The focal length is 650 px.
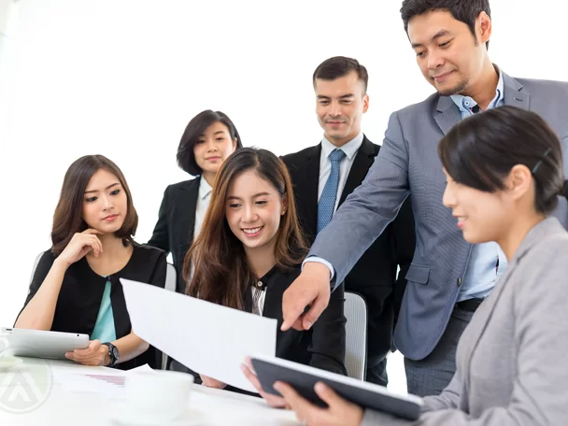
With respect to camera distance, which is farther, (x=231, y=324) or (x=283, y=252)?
(x=283, y=252)

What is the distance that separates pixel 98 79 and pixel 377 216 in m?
3.74

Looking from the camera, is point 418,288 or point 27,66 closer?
point 418,288

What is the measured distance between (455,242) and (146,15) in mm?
3961

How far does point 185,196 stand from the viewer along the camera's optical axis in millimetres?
3263

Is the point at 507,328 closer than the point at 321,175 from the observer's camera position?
Yes

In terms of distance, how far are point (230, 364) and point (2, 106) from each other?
418cm

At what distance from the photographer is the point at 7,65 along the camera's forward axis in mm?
4881

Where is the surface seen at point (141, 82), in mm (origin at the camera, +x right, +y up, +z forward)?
(-1112, 1017, 5100)

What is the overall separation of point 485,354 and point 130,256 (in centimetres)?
181

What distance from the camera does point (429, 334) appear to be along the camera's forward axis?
1924 millimetres

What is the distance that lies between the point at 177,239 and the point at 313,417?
219cm

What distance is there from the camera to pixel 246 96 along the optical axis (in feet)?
16.3

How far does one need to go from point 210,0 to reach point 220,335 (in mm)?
4227

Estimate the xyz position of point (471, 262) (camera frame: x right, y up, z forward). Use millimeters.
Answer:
(537, -141, 1881)

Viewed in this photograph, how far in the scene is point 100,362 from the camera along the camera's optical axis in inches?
78.8

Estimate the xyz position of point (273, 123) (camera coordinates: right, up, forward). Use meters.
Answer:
(-0.08, 0.66, 4.84)

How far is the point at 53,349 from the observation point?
188cm

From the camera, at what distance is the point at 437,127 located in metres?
2.02

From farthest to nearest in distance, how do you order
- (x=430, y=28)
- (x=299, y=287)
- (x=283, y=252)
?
(x=283, y=252), (x=430, y=28), (x=299, y=287)

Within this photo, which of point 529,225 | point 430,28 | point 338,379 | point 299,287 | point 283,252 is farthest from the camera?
point 283,252

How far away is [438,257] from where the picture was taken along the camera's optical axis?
1.93 metres

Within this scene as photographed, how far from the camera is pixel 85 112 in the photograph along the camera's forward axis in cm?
509
